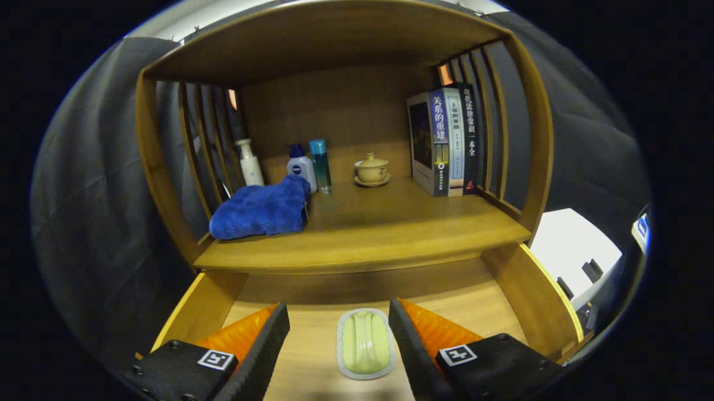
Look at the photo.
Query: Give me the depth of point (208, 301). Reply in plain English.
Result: I'd say 236 mm.
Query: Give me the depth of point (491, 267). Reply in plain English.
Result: I'd say 327 mm.
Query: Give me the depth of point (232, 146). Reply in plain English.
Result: I'd say 426 mm.
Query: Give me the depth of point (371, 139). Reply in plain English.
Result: I'd say 528 mm.
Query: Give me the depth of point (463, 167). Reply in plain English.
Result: I'd say 379 mm.
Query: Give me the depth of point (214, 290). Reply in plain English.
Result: I'd say 261 mm.
